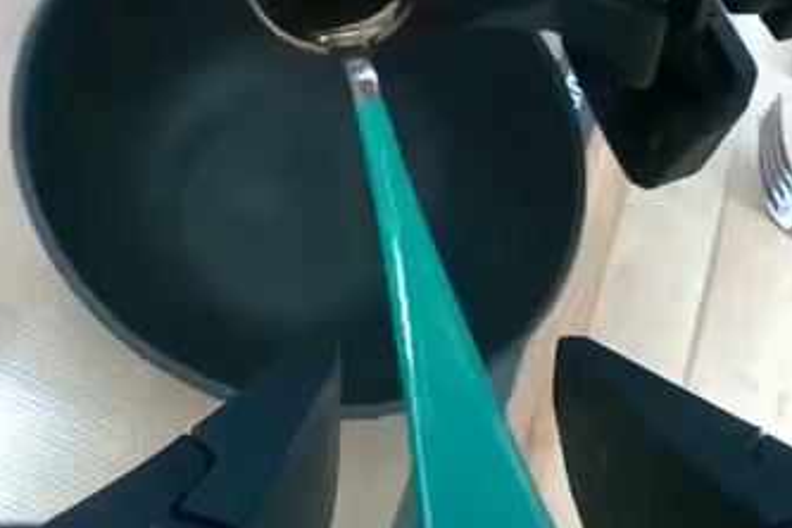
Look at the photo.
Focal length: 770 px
how far till the fingertips are even with the dark bowl at (129,165)
A) 2.3in
B) 5.0in
C) 1.0in
D) 10.8in
B)

Checking alignment with the dark bowl at (129,165): does the arm go left or right?
A) right
B) left
B)

